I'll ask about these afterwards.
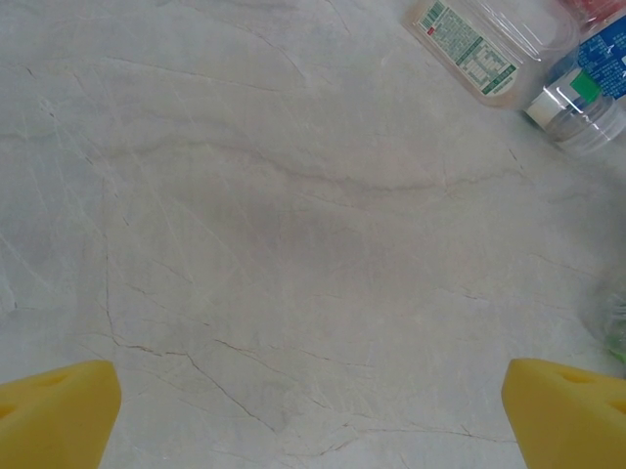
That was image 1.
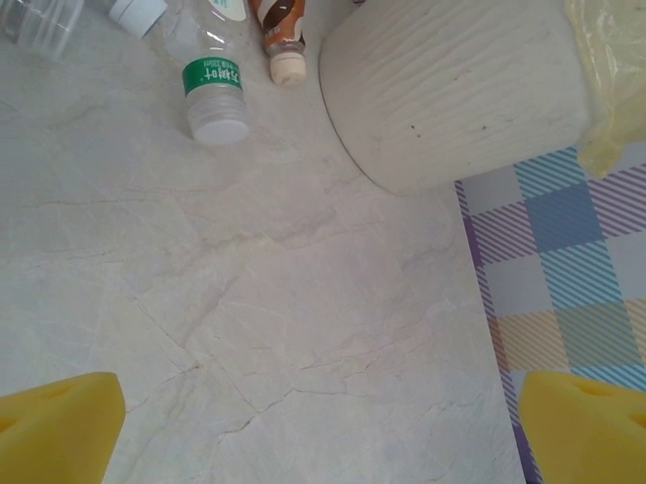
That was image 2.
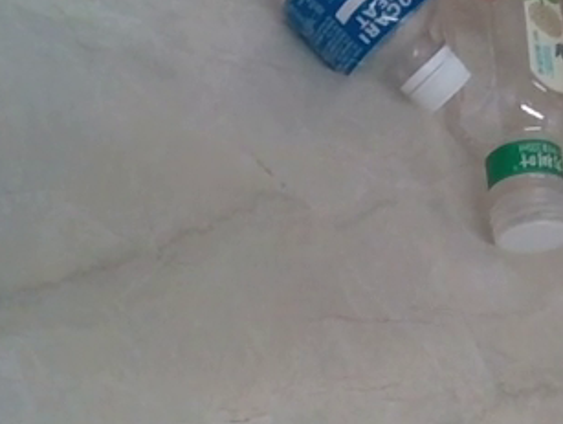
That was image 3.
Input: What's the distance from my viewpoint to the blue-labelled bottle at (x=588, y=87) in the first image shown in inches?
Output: 9.7
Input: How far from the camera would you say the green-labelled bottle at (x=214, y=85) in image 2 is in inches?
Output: 10.2
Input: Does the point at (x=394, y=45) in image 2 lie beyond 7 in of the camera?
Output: Yes
